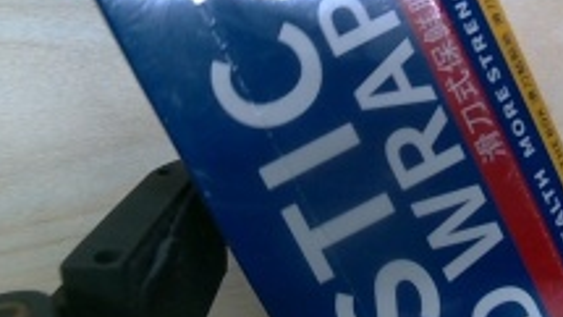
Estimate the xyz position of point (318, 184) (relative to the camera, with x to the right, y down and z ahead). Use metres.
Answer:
(0.004, 0.003, 0.066)

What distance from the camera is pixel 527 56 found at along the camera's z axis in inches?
5.15

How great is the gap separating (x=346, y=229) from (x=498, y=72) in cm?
2.5

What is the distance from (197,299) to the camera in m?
0.09

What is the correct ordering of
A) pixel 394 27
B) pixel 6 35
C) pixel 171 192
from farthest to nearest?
pixel 6 35 > pixel 171 192 > pixel 394 27

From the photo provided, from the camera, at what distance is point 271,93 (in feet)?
0.21

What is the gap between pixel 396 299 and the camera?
6.6 centimetres

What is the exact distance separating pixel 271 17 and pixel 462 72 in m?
0.02

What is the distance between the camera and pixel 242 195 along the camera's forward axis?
0.219ft

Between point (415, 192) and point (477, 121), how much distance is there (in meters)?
0.01

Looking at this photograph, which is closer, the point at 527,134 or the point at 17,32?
the point at 527,134

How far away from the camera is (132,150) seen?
127 mm

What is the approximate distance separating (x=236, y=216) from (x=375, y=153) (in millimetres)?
18

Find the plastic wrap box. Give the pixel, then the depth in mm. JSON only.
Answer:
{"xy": [367, 192], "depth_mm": 65}

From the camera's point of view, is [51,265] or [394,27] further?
[51,265]

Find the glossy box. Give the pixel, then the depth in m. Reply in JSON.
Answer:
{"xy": [328, 163], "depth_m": 0.065}

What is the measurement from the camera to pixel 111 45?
0.12 m

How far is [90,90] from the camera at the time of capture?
0.12 m

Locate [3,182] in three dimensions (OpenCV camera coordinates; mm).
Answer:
(-56, 5, 126)
